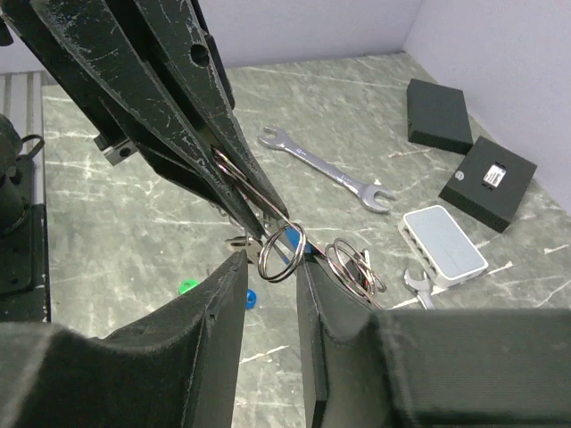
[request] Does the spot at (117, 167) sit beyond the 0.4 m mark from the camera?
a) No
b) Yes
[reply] b
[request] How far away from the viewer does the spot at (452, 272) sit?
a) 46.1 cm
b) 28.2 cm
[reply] a
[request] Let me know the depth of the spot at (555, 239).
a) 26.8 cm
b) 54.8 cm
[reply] b
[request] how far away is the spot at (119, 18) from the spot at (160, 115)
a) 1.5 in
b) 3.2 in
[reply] a
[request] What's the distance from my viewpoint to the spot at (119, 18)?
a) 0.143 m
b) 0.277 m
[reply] a
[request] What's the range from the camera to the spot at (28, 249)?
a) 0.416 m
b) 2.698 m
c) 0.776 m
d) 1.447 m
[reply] a
